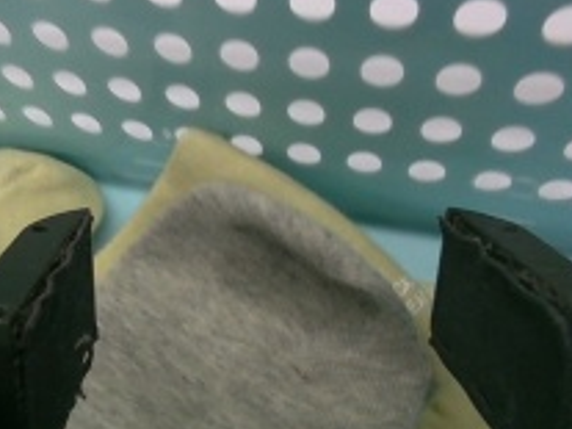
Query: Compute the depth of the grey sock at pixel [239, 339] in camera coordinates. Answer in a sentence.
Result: The photo places the grey sock at pixel [239, 339] at a depth of 127 millimeters.
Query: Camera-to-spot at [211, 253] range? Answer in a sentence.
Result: The estimated depth of the spot at [211, 253] from the camera is 130 millimeters.
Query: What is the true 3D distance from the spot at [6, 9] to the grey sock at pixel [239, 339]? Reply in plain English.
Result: Straight-line distance, the spot at [6, 9] to the grey sock at pixel [239, 339]: 89 millimeters.
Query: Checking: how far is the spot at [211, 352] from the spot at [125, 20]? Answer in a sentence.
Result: The Euclidean distance from the spot at [211, 352] to the spot at [125, 20] measures 73 millimeters.
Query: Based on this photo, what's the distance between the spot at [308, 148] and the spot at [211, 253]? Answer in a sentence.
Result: The Euclidean distance from the spot at [308, 148] to the spot at [211, 253] measures 39 millimeters.
